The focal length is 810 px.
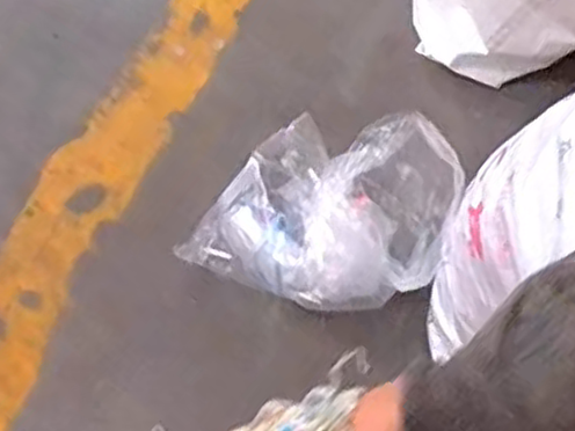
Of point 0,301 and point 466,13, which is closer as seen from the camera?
point 0,301

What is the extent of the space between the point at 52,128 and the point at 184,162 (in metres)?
0.323

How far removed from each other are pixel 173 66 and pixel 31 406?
576 mm

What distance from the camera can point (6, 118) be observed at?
1.402m

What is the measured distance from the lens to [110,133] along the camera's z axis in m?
1.263

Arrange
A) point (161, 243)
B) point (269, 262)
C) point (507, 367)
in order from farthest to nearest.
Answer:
point (161, 243)
point (269, 262)
point (507, 367)

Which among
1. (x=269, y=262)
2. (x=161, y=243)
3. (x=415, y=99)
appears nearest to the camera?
(x=269, y=262)

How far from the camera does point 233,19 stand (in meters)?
1.345

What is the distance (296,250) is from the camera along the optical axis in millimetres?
1065

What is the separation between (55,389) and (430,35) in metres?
0.786

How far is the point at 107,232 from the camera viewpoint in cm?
117.9

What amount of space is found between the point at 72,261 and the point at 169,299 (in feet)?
0.509

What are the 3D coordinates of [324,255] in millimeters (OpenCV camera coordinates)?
(46, 51, 1030)

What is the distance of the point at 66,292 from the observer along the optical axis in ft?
3.730

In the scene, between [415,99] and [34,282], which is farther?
[415,99]

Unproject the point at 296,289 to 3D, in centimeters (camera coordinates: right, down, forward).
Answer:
(1.1, 9.5, 105.3)

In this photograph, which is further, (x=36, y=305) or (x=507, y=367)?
(x=36, y=305)

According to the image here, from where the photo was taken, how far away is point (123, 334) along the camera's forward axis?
110.5 centimetres

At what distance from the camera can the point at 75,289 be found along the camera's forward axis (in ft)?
3.735

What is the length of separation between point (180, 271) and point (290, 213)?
0.184 m

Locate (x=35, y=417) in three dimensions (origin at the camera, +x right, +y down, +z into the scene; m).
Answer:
(-0.322, 0.258, 1.036)

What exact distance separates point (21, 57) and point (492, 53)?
0.802m

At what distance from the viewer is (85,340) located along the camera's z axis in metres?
1.102
